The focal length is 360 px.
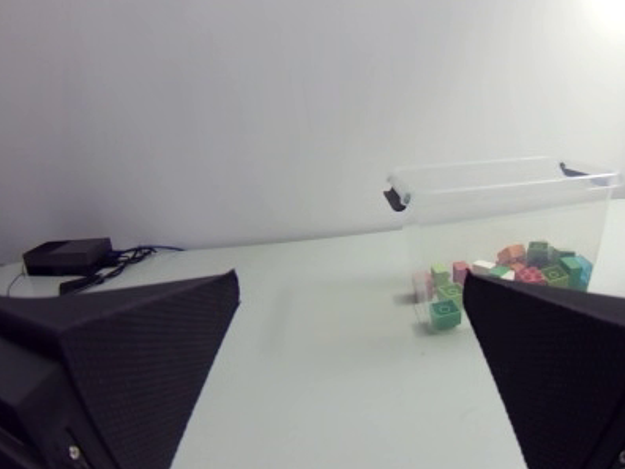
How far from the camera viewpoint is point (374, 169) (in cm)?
77.2

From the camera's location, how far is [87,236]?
2.728 ft

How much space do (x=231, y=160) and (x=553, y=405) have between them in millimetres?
772

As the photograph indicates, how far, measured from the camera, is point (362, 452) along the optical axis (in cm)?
25.7

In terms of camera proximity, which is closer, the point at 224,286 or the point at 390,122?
the point at 224,286

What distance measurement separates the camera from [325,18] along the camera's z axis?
0.662m

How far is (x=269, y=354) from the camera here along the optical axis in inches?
16.21

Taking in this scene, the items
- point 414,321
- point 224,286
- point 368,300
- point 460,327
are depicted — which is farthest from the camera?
point 368,300

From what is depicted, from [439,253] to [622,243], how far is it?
0.483 m

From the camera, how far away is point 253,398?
0.339m

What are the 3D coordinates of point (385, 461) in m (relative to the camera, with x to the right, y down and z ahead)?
(0.053, 0.185, 0.243)

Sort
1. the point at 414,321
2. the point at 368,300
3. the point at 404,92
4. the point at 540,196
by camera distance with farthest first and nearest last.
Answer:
the point at 404,92, the point at 368,300, the point at 414,321, the point at 540,196

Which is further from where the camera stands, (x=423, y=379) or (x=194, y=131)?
(x=194, y=131)

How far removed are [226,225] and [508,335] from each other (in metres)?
0.781

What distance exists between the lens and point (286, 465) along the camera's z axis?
25.3 centimetres

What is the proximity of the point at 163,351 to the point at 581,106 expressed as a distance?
3.416ft

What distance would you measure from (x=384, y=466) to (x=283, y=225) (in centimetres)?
62.4

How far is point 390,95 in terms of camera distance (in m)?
0.717

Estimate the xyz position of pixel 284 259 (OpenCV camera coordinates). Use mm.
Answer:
(-55, 51, 711)

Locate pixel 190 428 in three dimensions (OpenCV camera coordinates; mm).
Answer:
(-121, 190, 297)

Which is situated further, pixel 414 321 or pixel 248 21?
pixel 248 21

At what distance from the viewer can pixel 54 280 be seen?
26.67 inches

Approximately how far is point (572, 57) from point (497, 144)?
1.129 ft
